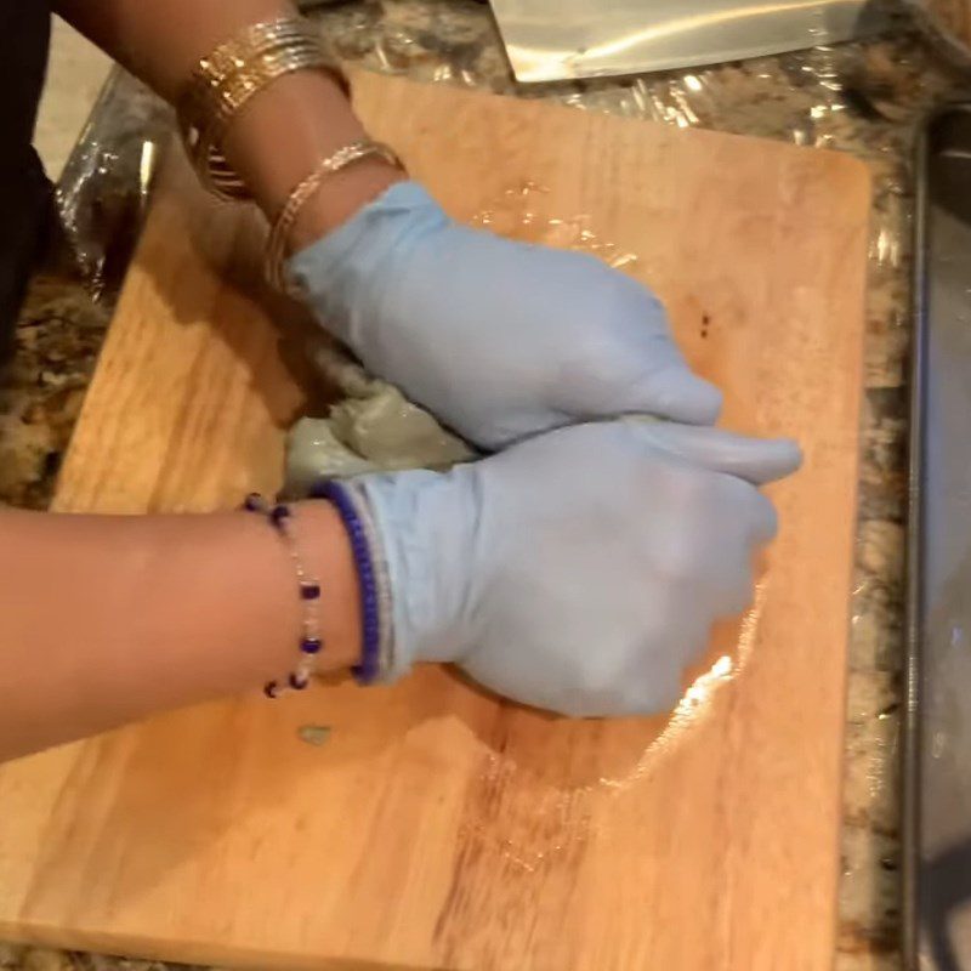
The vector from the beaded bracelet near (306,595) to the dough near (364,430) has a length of eight centimetres.
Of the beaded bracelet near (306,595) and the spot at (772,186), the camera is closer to the beaded bracelet near (306,595).
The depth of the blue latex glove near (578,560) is sixty-five centimetres.
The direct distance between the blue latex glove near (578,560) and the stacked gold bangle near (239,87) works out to twenty centimetres.
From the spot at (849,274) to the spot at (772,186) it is five centimetres.
